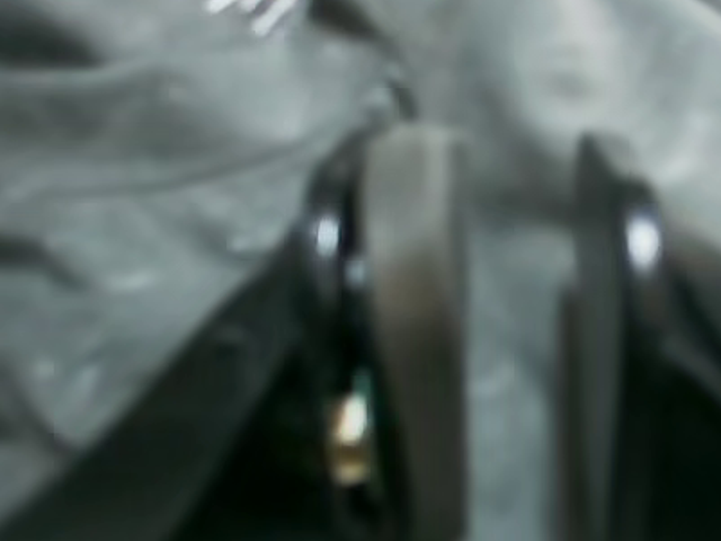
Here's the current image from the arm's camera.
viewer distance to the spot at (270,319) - 9 cm
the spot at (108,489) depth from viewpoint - 7 cm
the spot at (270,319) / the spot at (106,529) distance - 3 cm
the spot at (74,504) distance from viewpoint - 7 cm
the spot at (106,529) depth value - 7 cm
